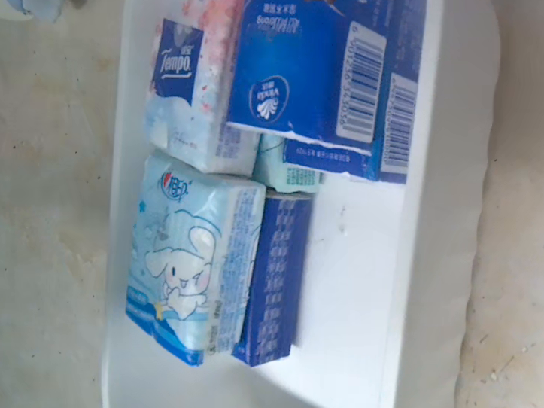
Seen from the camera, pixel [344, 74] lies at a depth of 159mm.
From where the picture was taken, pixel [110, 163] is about 400mm away.
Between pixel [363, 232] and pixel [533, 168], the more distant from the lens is pixel [363, 232].
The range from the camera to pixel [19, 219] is 513mm.
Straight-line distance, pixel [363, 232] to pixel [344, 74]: 87mm.
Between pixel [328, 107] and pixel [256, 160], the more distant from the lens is pixel [256, 160].
